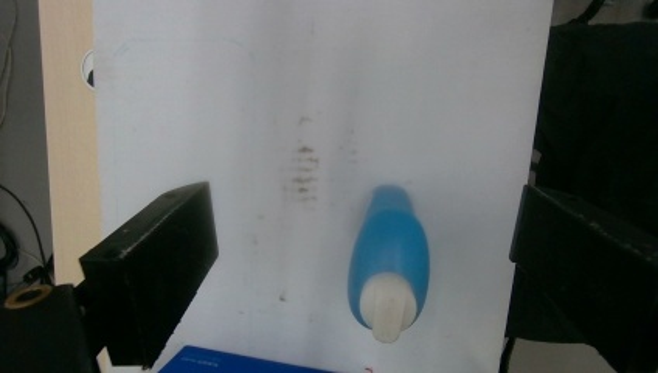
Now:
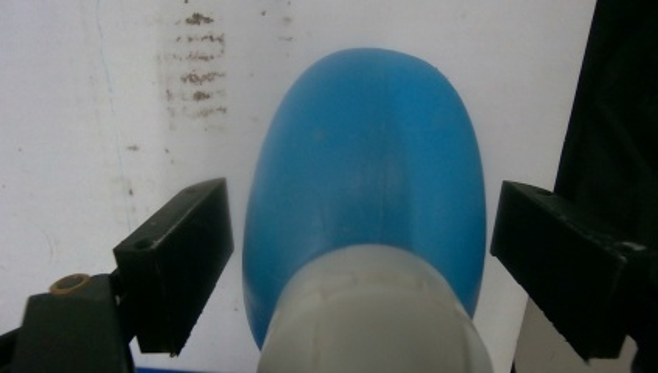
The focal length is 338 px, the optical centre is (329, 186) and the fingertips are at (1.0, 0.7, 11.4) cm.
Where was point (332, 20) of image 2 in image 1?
[379, 153]
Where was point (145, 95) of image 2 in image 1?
[270, 188]
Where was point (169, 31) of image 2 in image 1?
[288, 155]
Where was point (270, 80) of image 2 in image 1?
[342, 183]
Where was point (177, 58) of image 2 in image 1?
[291, 169]
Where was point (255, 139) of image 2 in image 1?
[331, 215]
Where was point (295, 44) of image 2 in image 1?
[358, 164]
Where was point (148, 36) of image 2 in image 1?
[276, 157]
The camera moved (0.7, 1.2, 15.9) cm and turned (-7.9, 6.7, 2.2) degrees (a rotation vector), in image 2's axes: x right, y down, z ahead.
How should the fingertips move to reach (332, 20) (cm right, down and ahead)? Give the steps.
In image 1: (379, 153)
Lens distortion: small
Corrected for the turn = (379, 153) rotated by (7.9, -6.7, -2.2) degrees = (338, 104)
Disparity in y = 104 - 20 = 84 px
Pixels from centre = 104 - 186 = -82 px
Depth = (focal length × move down - pixels from centre × move ahead) / disparity = (338 × 1.2 - (-82) × 15.9) / 84 = (405.6 - (-1303.8)) / 84 = 1709.4 / 84 = 20.4 cm
Right of the camera = (x - centre x) × depth / focal length = (332 - 329) × 20.4 / 338 = 0.2 cm
Down from the camera = (y - centre y) × depth / focal length = (20 - 186) × 20.4 / 338 = -10.0 cm
From the fingertips = (right, down, depth) - fingertips = (0.2, -10.0, 20.4) - (1.0, 0.7, 11.4) = (-0.8, -10.7, 9.0) cm
Between the fingers? no
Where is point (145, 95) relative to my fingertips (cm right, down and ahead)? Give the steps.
In image 1: (270, 188)
Lens distortion: small
Corrected for the turn = (270, 188) rotated by (7.9, -6.7, -2.2) degrees = (227, 144)
Disparity in x = 227 - 145 = 82 px
Pixels from centre = 227 - 329 = -102 px
Depth = (focal length × move right - pixels from centre × move ahead) / disparity = (338 × 0.7 - (-102) × 15.9) / 82 = (236.6 - (-1621.8)) / 82 = 1858.4 / 82 = 22.7 cm
Right of the camera ≈ -12.5 cm
Down from the camera ≈ -6.2 cm
From the fingertips = (right, down, depth) - fingertips = (-12.5, -6.2, 22.7) - (1.0, 0.7, 11.4) = (-13.5, -6.9, 11.3) cm
Between the fingers? no
